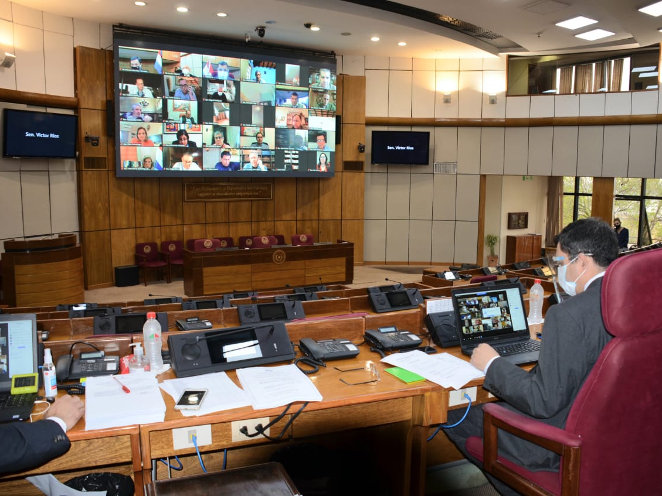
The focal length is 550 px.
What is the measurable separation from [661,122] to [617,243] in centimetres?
914

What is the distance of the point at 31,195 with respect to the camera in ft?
27.6

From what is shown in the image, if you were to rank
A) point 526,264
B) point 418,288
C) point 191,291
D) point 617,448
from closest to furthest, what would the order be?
point 617,448 < point 418,288 < point 526,264 < point 191,291

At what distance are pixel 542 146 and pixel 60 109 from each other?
28.6 ft

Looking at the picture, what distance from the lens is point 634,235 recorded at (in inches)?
494

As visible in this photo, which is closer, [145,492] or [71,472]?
[145,492]

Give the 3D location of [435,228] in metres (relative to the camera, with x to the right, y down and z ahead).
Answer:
(2.19, -0.42, 11.52)

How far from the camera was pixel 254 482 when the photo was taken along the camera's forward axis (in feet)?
5.75

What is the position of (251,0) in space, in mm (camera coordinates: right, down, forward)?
(-1098, -3419, 7620)

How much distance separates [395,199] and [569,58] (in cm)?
433

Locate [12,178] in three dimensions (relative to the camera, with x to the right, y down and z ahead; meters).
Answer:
(-4.66, -1.02, 8.14)

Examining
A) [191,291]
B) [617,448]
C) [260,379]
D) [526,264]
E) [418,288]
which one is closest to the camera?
[617,448]

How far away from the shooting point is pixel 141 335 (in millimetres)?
2841

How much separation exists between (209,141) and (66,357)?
715cm

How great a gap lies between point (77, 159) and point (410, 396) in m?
8.10

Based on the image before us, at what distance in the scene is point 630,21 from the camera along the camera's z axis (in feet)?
26.0

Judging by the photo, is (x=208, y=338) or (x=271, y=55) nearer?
(x=208, y=338)

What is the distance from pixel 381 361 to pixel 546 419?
0.92 meters

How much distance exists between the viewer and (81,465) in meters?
2.03

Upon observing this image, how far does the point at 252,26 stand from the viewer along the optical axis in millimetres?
8971

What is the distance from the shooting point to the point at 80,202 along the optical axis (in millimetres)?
9031

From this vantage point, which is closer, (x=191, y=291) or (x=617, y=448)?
(x=617, y=448)

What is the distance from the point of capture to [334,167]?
10.8m
